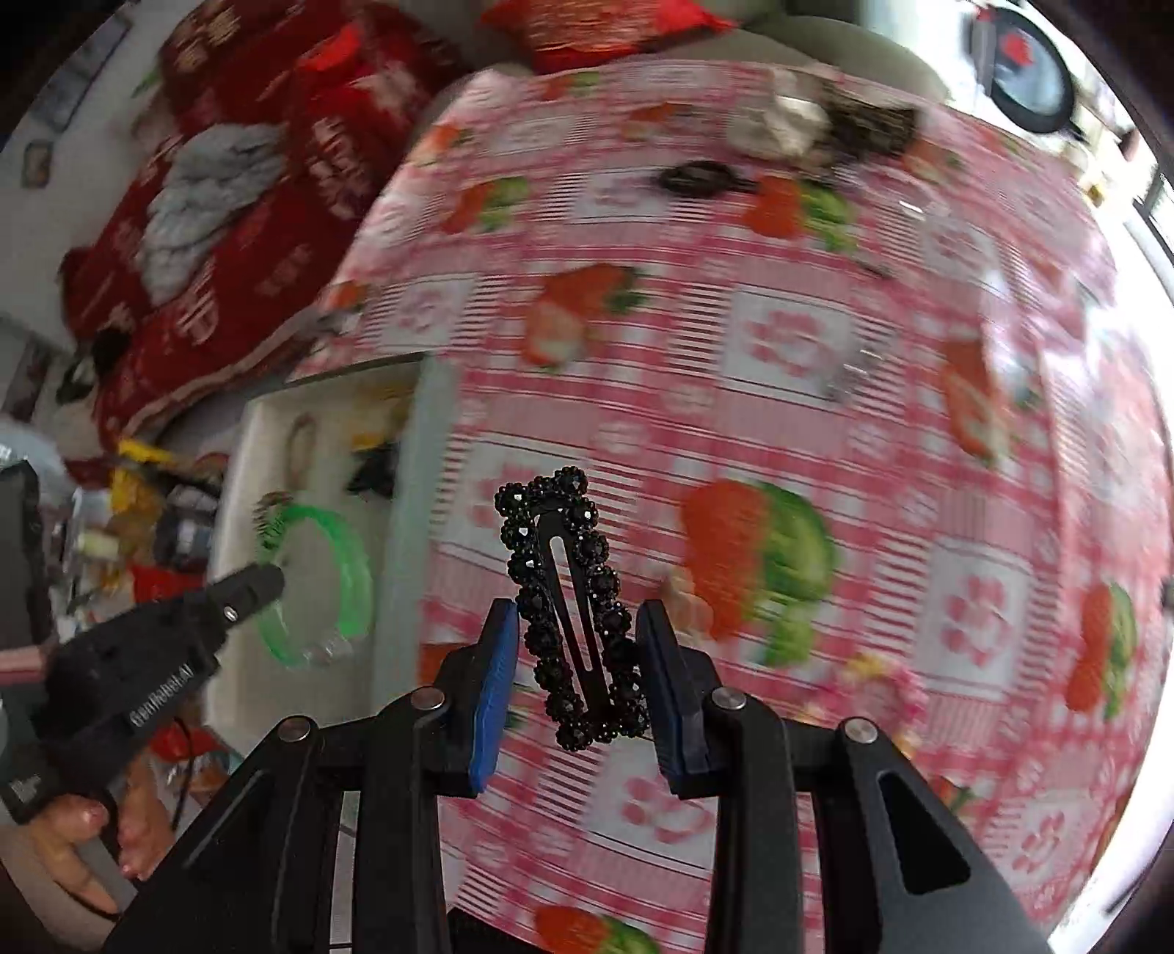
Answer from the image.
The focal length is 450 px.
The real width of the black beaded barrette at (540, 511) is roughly 1.0 in.
